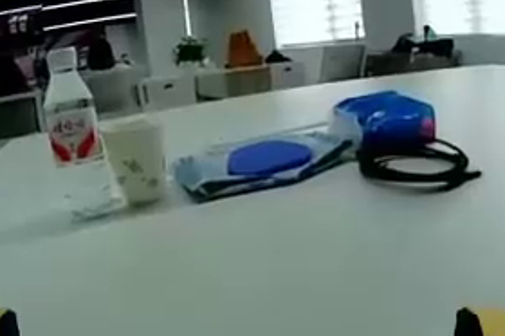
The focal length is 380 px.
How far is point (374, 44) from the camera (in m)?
3.351
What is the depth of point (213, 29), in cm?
593.8
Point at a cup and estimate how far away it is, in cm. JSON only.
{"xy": [134, 140], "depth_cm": 39.3}
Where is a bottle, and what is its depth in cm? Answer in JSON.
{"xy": [69, 112], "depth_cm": 35.4}
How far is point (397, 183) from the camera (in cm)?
38.6
